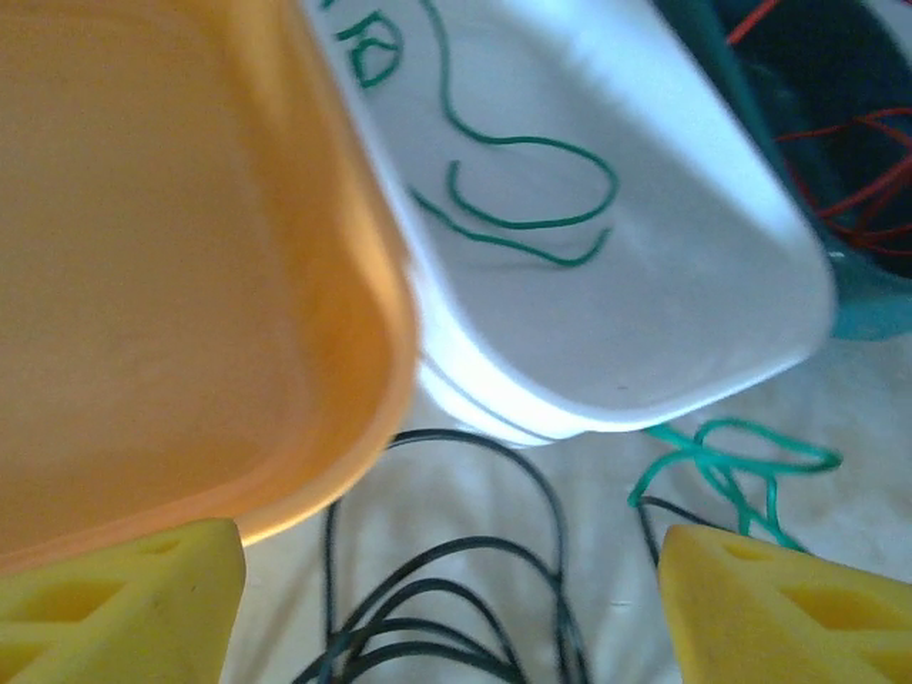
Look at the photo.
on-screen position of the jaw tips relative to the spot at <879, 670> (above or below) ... above
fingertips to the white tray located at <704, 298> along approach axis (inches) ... 6
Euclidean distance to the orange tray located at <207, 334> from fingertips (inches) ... 5
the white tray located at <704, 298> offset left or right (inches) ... right: 4
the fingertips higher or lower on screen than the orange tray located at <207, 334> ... lower
